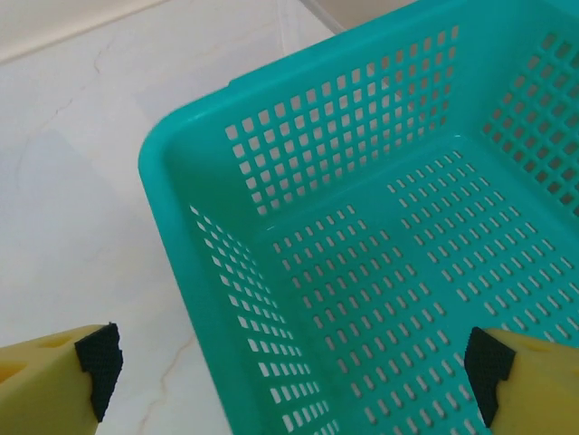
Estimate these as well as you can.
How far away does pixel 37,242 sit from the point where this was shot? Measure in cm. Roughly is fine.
29 cm

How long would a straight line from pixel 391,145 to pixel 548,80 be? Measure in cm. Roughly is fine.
10 cm

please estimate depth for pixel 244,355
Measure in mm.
131 mm

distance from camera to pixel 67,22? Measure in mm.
441 mm

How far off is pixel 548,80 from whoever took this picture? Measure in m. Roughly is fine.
0.22 m

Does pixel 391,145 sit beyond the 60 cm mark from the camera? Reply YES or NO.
NO

